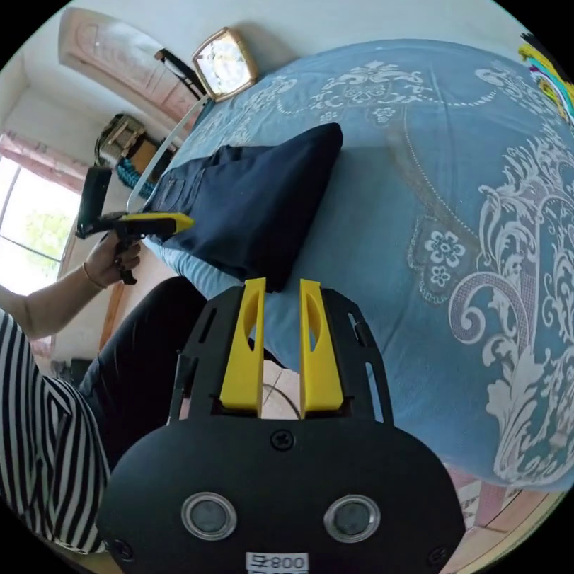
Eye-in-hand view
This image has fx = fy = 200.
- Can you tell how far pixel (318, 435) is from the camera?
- About 1.8 inches
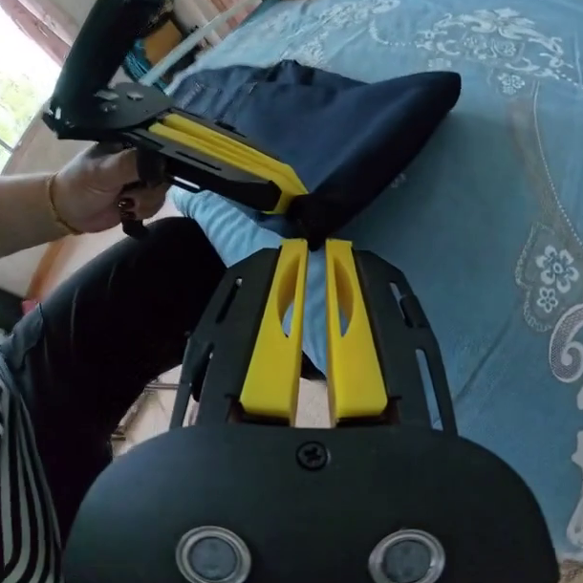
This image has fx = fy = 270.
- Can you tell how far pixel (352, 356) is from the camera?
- About 2.9 inches
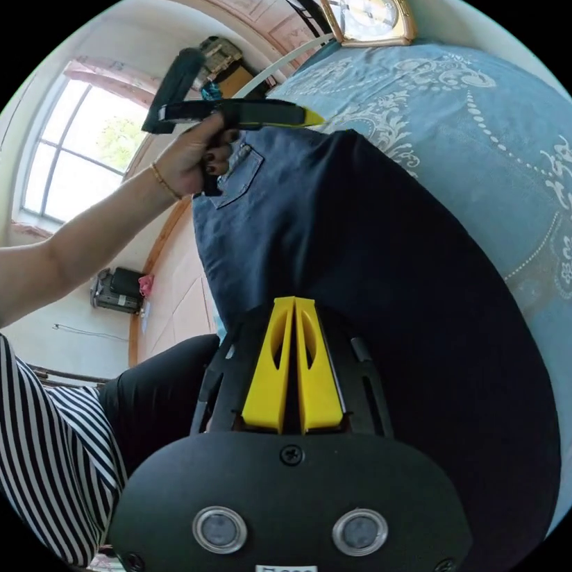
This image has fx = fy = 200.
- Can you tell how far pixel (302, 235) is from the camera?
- About 8.5 inches
